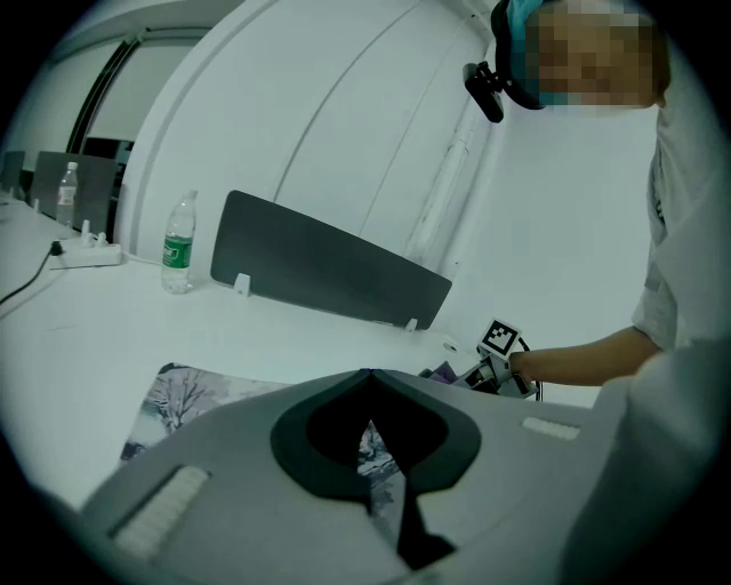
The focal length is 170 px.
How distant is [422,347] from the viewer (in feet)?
1.881

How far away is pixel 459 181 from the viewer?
663 millimetres

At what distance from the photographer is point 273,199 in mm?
449

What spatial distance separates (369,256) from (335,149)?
14.63 inches

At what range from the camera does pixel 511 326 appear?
0.263 meters

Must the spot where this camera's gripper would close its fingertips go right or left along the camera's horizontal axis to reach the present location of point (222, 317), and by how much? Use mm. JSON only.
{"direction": "left", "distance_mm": 314}

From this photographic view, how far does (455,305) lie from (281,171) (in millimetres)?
938

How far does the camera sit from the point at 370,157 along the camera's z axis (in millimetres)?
507

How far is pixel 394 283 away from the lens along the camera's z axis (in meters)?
0.568

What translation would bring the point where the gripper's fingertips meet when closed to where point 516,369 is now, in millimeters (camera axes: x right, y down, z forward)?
(258, 93, 126)

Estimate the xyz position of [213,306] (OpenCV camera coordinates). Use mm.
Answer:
(-345, 41, 303)

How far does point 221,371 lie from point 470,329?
0.907 m

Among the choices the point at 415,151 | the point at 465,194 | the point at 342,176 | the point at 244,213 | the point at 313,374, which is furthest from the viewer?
the point at 465,194

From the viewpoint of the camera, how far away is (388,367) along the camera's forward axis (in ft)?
1.295

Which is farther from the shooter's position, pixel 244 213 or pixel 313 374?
pixel 244 213

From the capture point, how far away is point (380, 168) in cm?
53.5

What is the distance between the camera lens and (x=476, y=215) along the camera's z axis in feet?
2.185

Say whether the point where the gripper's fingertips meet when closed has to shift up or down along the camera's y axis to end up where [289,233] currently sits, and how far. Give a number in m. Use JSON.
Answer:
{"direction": "up", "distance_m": 0.190}

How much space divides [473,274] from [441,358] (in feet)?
1.566

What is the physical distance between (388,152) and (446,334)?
0.860 metres

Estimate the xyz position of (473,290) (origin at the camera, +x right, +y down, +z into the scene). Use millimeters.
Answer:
(516, 13, 776)

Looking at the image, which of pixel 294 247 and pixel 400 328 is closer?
pixel 294 247

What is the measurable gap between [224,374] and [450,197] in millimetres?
837

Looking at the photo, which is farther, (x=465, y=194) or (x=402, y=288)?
(x=465, y=194)

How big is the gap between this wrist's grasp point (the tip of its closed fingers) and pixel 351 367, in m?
0.263

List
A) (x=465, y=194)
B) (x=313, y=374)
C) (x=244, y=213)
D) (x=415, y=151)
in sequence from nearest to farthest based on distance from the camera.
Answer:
1. (x=313, y=374)
2. (x=244, y=213)
3. (x=415, y=151)
4. (x=465, y=194)

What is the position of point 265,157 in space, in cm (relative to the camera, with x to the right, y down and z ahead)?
(-30.7, -39.0, 39.2)
